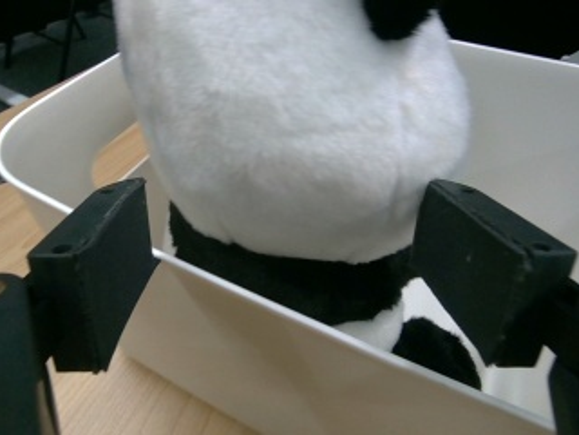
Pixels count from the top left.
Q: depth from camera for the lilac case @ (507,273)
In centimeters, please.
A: Not visible.
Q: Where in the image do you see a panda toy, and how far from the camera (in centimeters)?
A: (284,116), 10.0 centimetres
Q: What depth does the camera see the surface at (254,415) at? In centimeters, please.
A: 18.3
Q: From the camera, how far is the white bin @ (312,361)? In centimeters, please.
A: 10.8
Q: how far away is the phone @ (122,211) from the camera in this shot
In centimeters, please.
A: Phone not found.
